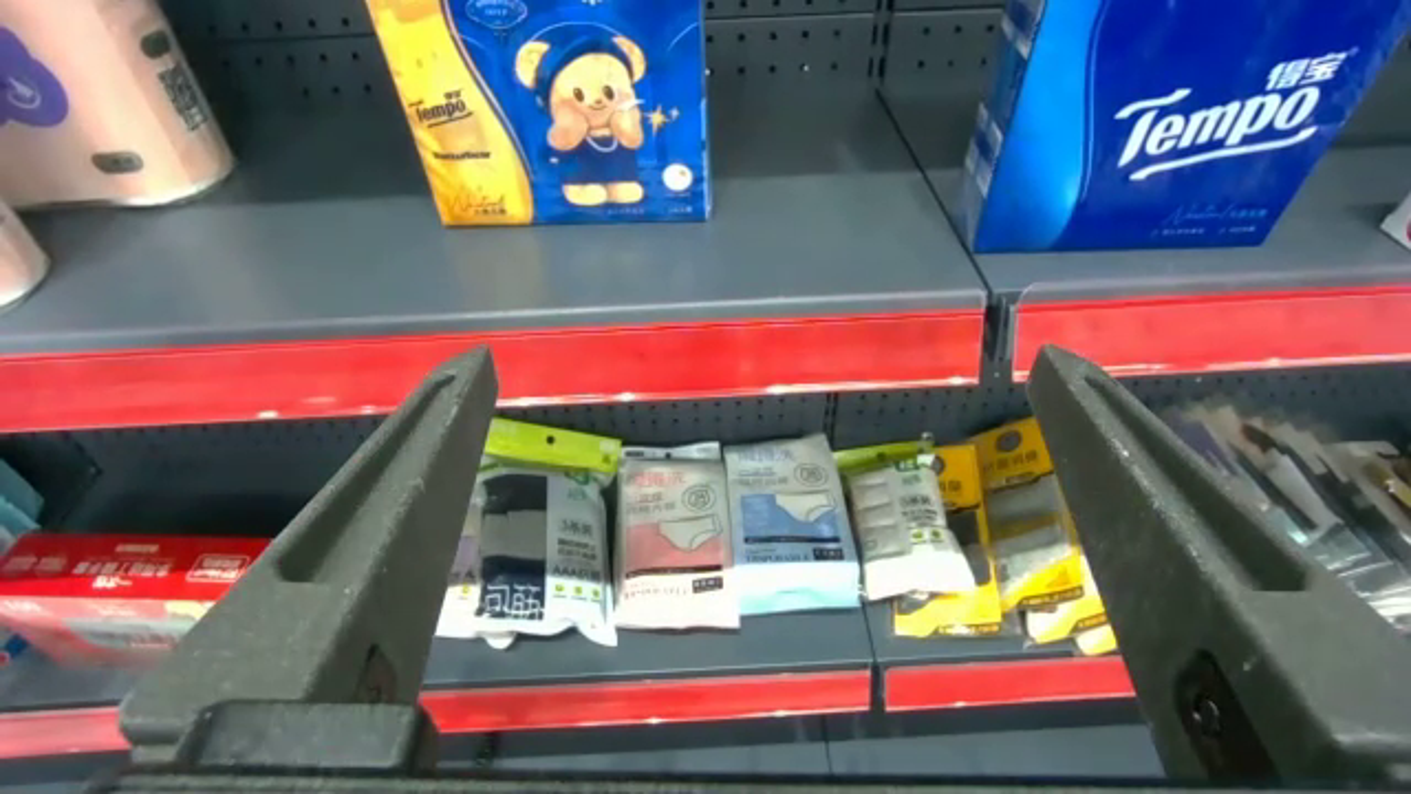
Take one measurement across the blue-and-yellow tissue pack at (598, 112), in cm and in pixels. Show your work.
True span ≈ 16.1 cm
Edges: (404, 112), (704, 112)
Span in the image = 704 - 404 = 300 px
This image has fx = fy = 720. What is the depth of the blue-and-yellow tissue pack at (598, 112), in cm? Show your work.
Depth = focal length · true span / span in the image = 720 · 16.1 / 300 = 38.6 cm
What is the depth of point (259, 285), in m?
0.393
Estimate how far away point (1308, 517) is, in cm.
76.7
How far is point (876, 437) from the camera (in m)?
0.856
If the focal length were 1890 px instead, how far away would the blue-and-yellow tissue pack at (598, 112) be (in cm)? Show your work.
Depth = focal length · true span / span in the image = 1890 · 16.1 / 300 = 101.4 cm
